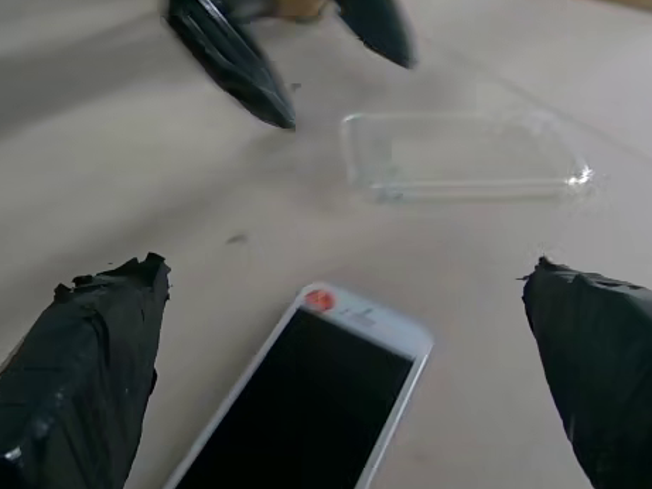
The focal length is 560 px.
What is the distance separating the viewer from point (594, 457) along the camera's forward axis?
8.1 centimetres

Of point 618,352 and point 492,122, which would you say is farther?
point 492,122

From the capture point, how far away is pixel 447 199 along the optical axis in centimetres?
27.8

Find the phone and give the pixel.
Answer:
[294, 444]

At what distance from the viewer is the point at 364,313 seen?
22.4 centimetres

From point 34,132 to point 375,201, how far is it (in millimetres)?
184

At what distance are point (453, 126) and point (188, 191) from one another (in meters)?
0.152

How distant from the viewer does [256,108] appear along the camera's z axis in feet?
0.804

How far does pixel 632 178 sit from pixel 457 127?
0.305 ft

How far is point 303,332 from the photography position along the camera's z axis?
215 millimetres

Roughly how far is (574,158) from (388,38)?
12.1 centimetres

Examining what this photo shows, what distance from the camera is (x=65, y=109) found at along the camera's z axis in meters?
0.301

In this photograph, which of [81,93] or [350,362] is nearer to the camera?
[350,362]

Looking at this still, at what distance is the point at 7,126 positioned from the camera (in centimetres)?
28.7

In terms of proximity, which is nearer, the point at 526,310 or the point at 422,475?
the point at 526,310

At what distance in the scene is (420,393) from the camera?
206mm

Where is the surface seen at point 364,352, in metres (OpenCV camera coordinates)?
(0.014, 0.041, 0.212)

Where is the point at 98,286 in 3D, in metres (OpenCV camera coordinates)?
(-0.034, 0.006, 0.082)
